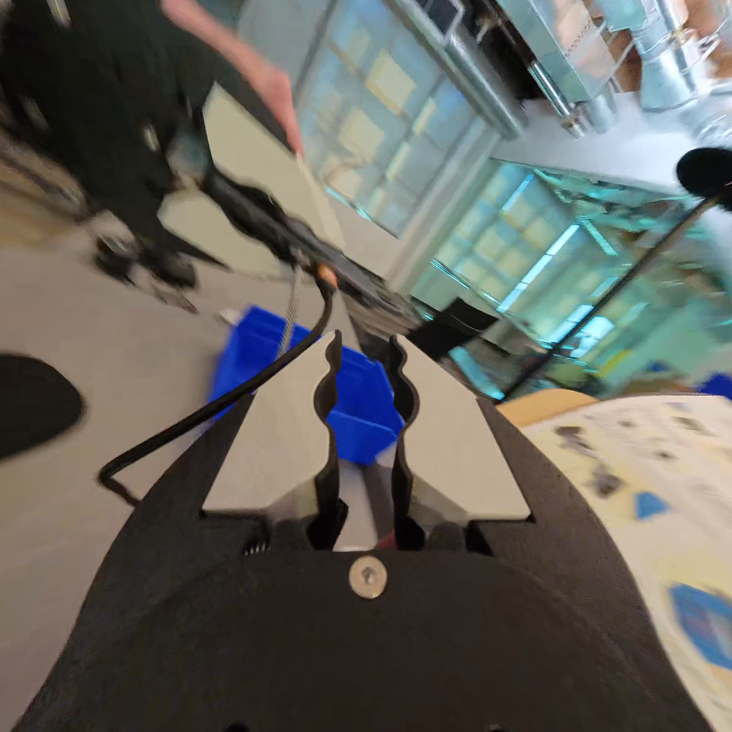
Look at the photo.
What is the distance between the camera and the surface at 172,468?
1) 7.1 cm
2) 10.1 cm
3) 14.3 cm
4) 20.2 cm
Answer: 1
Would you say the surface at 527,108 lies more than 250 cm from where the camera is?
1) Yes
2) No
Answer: 1
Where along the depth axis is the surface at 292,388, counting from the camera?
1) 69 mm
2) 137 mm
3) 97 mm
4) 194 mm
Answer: 3
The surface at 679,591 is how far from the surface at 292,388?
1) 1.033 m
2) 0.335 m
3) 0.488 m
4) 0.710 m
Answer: 2
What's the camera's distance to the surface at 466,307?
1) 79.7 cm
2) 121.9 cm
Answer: 2
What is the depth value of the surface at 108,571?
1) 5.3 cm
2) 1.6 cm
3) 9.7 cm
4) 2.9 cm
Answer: 1
